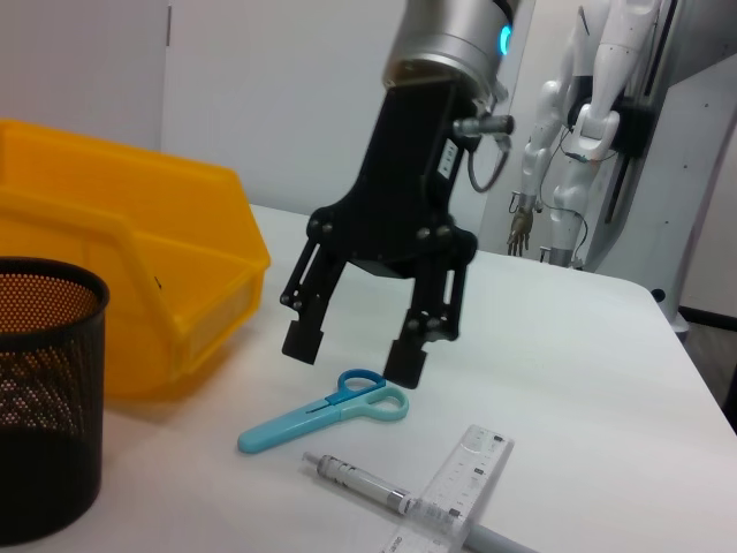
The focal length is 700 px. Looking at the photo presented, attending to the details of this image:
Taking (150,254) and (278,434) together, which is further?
(150,254)

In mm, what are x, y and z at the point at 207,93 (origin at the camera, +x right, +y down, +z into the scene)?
(-178, -217, 823)

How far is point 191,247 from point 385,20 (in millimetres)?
392

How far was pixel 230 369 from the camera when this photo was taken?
480mm

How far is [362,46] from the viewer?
77.7 cm

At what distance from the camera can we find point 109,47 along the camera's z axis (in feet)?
2.289

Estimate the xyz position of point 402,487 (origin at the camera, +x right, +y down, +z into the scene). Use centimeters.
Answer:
(2.3, 11.5, 38.8)

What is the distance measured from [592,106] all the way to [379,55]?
122.5 centimetres

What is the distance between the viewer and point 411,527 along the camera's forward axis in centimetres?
34.7

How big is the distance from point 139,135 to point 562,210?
53.03 inches

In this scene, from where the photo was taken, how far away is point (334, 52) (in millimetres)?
784

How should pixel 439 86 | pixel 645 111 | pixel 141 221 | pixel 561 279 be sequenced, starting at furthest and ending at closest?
pixel 645 111, pixel 561 279, pixel 141 221, pixel 439 86

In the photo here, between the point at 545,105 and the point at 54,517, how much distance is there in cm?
220.2

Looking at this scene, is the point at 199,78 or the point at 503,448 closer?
the point at 503,448

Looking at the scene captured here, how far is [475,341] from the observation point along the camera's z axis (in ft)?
1.912

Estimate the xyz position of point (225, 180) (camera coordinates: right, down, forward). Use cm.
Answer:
(-9.4, -6.9, 48.9)

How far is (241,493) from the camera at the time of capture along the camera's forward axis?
0.363 m

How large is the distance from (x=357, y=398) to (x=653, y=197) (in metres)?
1.768

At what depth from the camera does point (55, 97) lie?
62.6cm

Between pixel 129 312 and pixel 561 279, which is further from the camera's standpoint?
pixel 561 279

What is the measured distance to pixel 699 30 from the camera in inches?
72.19

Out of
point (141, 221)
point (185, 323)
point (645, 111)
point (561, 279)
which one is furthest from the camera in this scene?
point (645, 111)

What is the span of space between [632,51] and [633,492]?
1622 mm
